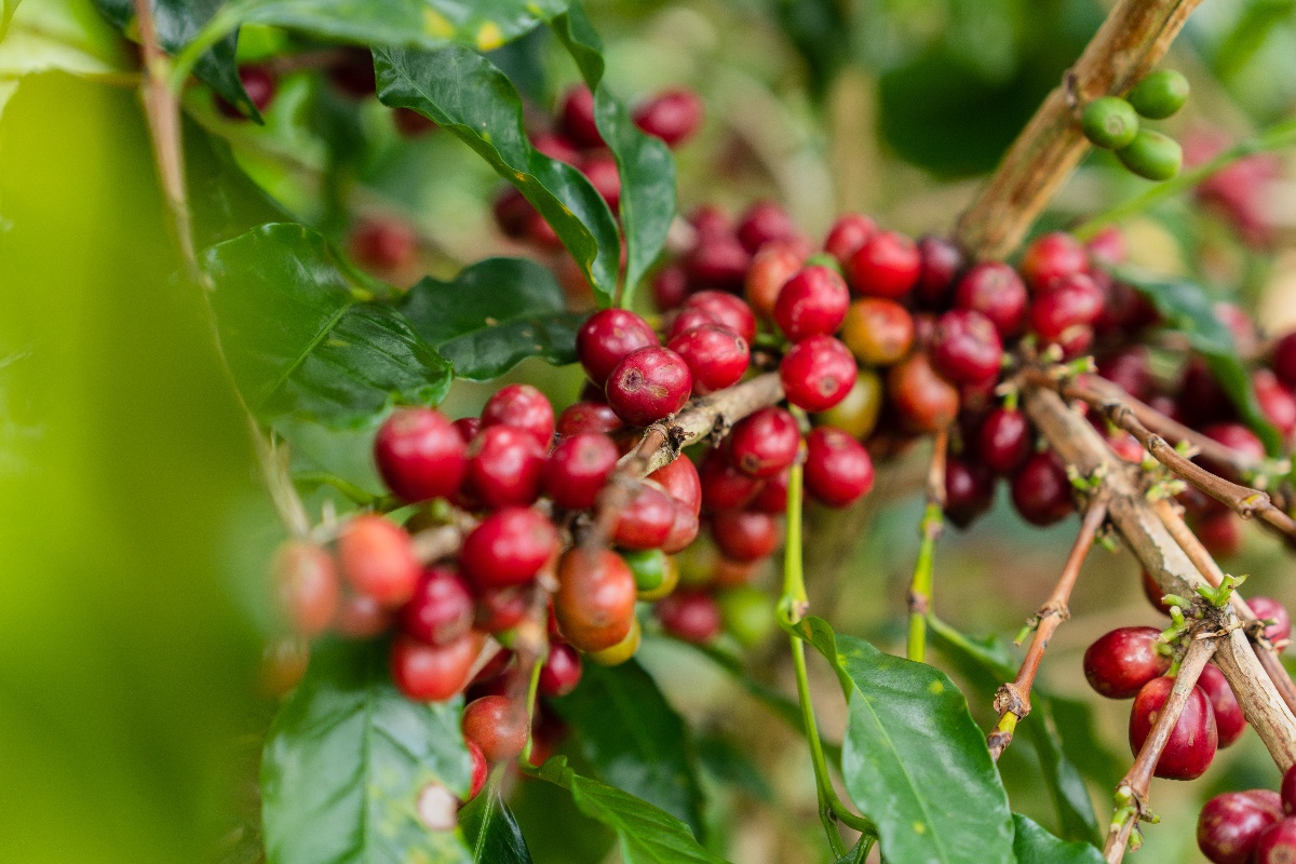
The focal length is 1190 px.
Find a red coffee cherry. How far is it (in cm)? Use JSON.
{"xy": [1184, 734], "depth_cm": 17.8}
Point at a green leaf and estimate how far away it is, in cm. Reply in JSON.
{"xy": [504, 148], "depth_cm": 20.1}
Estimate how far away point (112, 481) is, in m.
0.148
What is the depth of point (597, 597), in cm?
16.1
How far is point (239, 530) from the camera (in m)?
0.155
